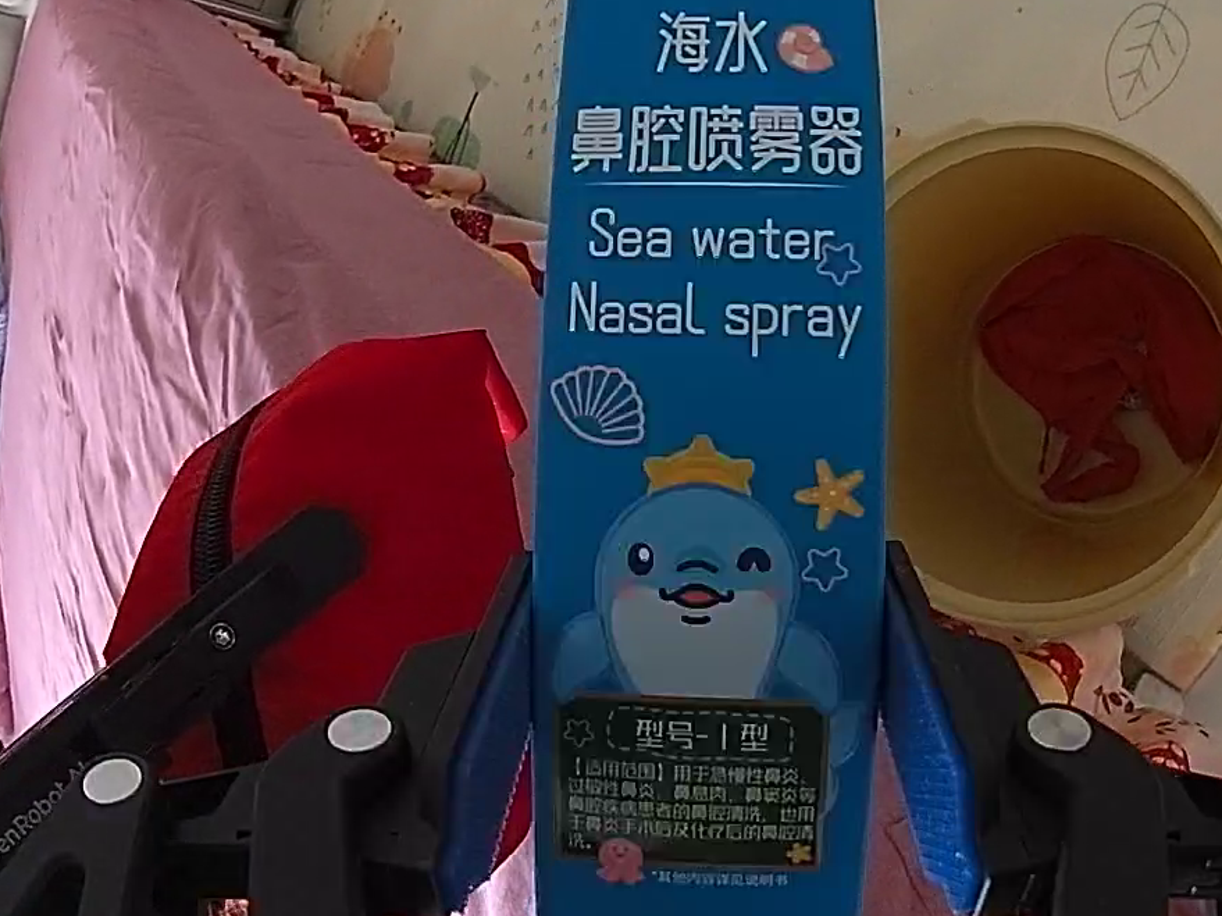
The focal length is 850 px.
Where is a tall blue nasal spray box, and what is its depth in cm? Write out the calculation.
Location: (711, 407)
Opposite edges: (537, 467), (883, 475)
Size in the image = sqrt((883 - 537)^2 + (475 - 467)^2) = 346 px
Real size ≈ 4.4 cm
Depth = focal length * real size / size in the image = 850 * 4.4 / 346 = 10.8 cm
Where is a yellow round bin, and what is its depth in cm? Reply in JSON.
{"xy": [982, 200], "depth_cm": 54.8}
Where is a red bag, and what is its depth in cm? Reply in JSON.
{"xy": [395, 432], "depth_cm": 18.0}
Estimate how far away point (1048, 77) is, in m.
0.698
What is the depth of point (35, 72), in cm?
115.6
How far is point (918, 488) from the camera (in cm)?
58.6
